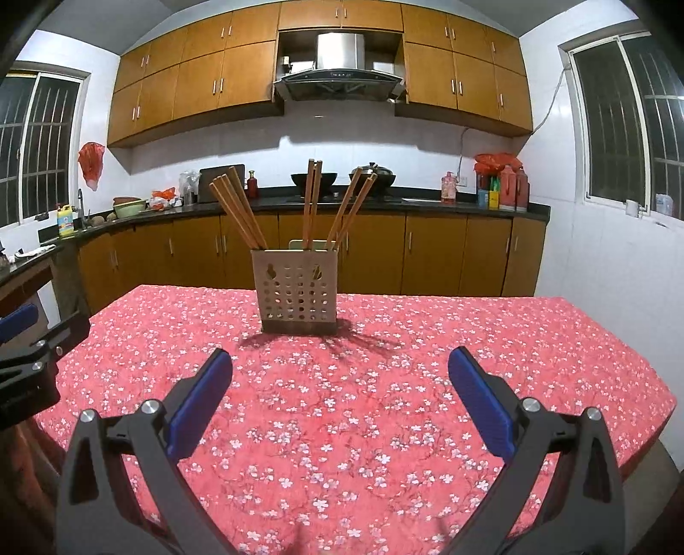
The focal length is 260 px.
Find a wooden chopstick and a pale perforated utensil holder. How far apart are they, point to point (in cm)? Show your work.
Wooden chopstick: pixel (364, 193), depth ~ 33.5 cm
Pale perforated utensil holder: pixel (295, 284), depth ~ 40.1 cm
Difference in the image plane ~ 15.7 cm
Depth difference = 40.1 - 33.5 = 6.6 cm
Straight-line distance = sqrt(difference in the image plane**2 + depth difference**2) = sqrt(15.7**2 + 6.6**2) = 17.0 cm
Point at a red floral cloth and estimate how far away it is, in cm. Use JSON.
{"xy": [347, 440], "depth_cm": 23.3}
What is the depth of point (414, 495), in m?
0.167
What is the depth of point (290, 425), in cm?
25.0
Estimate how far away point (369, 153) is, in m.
1.918
